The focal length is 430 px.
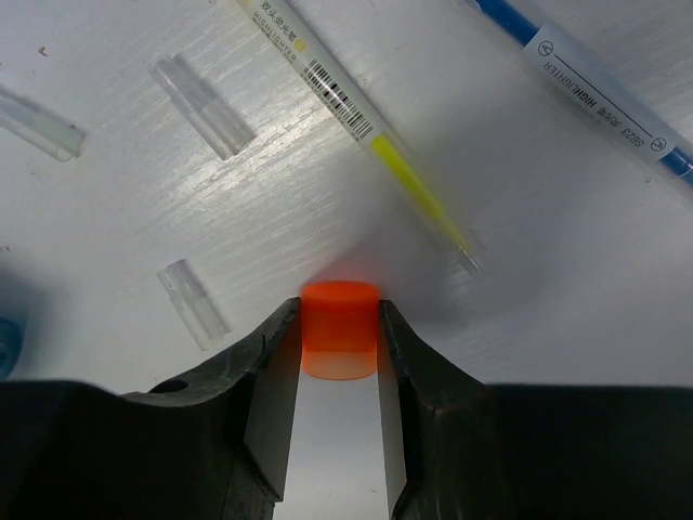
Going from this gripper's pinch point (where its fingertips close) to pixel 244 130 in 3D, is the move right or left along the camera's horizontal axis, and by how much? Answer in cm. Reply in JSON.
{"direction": "left", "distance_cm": 2.9}

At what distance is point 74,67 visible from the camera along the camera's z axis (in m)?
0.131

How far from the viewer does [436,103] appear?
4.81 inches

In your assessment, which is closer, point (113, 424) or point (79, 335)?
point (113, 424)

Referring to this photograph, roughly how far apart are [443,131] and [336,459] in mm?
99

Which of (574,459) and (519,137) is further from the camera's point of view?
(519,137)

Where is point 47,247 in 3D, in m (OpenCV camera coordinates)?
(-0.115, -0.004, 0.156)

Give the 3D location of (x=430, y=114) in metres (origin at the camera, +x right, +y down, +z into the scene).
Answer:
(0.022, -0.042, 0.123)

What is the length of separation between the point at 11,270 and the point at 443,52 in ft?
0.573

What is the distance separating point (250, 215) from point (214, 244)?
18mm

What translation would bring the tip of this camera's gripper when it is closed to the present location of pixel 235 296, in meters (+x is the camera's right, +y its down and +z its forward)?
(-0.038, -0.005, 0.005)

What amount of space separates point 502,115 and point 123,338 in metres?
0.159

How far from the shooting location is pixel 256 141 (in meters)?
0.133

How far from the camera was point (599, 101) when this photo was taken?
115mm

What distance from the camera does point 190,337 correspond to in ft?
0.534

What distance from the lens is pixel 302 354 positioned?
9.5cm

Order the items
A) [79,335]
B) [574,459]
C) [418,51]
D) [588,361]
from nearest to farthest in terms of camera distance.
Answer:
[574,459], [418,51], [588,361], [79,335]

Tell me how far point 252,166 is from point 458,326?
3.44 inches

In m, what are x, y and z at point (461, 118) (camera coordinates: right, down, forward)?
(0.031, -0.040, 0.123)

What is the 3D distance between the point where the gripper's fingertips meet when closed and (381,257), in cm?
2.5

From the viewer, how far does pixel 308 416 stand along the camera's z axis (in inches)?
2.73

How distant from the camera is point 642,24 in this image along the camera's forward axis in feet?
0.359

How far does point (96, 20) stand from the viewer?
12.6 centimetres

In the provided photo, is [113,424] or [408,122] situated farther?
[408,122]

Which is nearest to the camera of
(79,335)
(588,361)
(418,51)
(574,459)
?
(574,459)

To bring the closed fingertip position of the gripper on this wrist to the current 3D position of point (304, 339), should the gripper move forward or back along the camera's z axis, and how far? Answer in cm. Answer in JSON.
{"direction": "back", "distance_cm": 4.4}

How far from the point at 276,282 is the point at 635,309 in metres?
0.120
